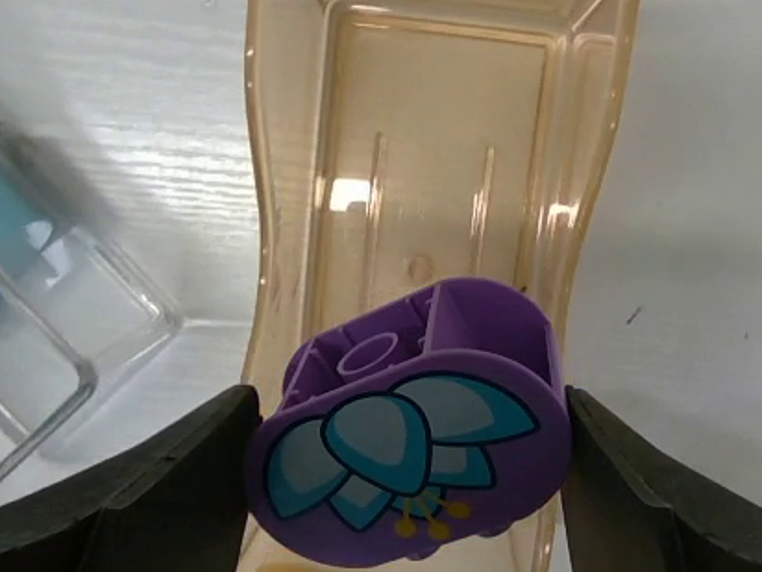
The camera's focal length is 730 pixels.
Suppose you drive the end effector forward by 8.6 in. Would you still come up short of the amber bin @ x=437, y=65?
no

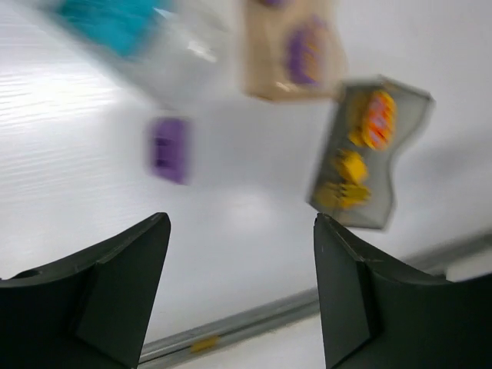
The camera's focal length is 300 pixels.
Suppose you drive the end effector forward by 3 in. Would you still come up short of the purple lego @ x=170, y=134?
yes

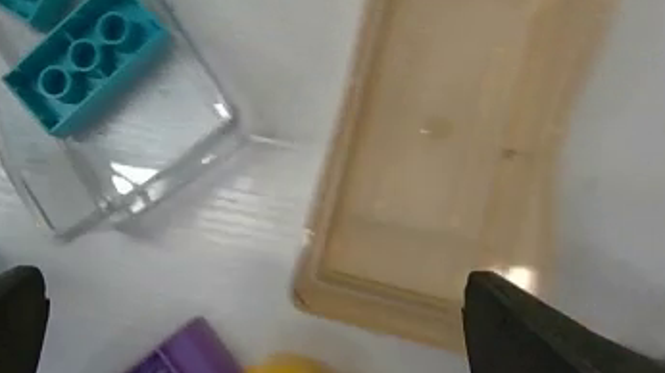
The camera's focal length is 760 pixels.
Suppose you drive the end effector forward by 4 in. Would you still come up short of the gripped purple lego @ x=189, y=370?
no

